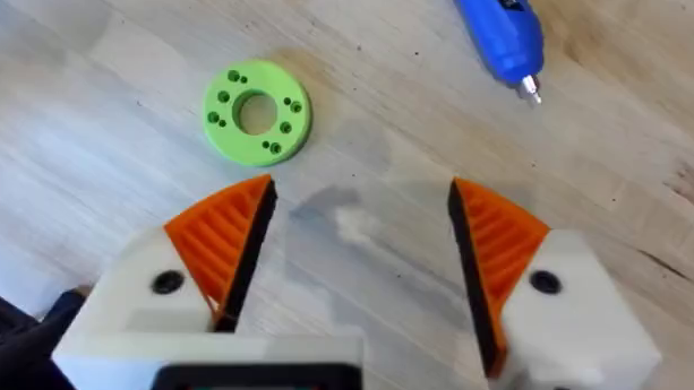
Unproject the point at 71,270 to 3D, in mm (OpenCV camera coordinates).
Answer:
(-241, 67, 366)

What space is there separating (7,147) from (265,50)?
0.242 m

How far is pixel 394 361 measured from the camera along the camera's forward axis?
0.365 metres

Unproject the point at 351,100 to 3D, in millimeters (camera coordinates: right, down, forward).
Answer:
(4, -83, 361)

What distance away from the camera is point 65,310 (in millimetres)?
350

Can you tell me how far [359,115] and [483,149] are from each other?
11.2cm

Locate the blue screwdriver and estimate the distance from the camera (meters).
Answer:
(504,29), 0.319 meters

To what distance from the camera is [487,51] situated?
0.335 meters

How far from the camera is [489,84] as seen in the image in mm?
359

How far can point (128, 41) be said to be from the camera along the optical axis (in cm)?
36.1

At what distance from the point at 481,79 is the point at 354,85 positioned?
0.363ft

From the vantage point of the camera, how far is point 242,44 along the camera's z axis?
1.183 feet

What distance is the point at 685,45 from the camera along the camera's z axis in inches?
14.07

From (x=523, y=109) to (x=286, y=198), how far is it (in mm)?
220

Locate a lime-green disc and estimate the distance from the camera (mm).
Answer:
(256,113), 356 mm

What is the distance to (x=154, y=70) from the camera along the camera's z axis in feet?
1.186
